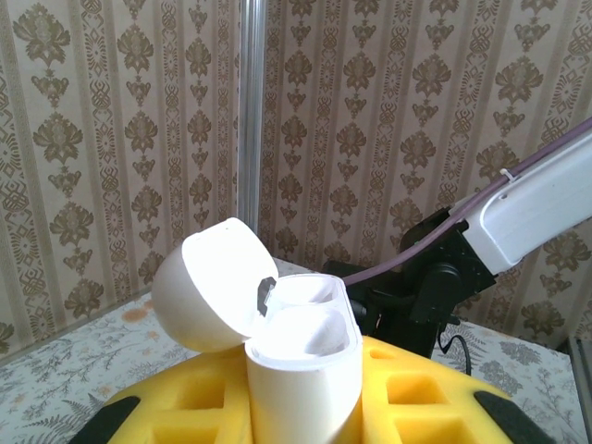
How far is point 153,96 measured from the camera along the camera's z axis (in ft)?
2.114

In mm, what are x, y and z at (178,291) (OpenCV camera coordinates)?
(-23, 13, 68)

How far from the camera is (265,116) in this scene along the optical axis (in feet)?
2.805

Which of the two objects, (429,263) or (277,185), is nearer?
(429,263)

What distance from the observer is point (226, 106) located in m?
0.812

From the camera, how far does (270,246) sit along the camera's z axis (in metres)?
0.962

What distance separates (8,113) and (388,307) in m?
0.532

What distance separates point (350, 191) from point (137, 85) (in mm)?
461

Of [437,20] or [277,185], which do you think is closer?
[437,20]

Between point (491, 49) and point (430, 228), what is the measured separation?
449 mm

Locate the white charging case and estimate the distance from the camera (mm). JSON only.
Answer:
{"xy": [305, 371], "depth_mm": 57}

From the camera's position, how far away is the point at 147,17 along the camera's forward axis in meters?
0.598

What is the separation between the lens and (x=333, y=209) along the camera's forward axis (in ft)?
2.722

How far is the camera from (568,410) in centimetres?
49.1

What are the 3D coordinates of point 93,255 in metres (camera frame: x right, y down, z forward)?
(-0.354, 0.057, 0.617)

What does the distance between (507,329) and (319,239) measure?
1.421 ft

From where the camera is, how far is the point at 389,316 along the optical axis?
13.54 inches

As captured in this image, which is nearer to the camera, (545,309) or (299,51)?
(545,309)
